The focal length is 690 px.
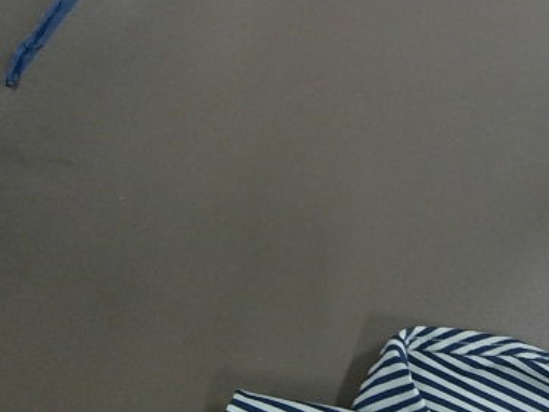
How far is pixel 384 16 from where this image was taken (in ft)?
1.273

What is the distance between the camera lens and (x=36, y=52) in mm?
356

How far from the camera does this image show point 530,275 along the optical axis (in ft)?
1.082

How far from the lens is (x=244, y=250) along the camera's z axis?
32.2 cm

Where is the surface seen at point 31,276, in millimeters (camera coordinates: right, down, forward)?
(-104, 31, 309)

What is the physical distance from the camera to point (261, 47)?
370mm

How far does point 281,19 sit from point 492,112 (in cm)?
12.7

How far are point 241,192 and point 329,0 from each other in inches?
5.16

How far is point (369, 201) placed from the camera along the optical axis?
339 millimetres

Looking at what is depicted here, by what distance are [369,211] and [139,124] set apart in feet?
0.394

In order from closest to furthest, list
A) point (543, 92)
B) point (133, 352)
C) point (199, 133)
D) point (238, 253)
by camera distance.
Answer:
point (133, 352)
point (238, 253)
point (199, 133)
point (543, 92)

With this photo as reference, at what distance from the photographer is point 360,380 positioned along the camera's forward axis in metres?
0.303

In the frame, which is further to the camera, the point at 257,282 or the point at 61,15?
the point at 61,15

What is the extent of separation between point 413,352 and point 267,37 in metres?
0.184

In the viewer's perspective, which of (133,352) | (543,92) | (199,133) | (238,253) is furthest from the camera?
(543,92)

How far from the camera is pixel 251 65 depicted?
1.197 ft

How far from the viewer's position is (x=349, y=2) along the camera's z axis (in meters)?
0.390

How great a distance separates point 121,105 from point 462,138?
17.5 cm

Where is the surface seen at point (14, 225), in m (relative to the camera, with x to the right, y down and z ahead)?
(-0.114, 0.009, 0.318)

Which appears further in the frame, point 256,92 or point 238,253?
point 256,92

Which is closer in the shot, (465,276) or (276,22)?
(465,276)

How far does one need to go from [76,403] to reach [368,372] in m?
0.123

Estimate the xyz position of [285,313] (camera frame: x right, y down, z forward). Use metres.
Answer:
(0.005, 0.049, 0.312)
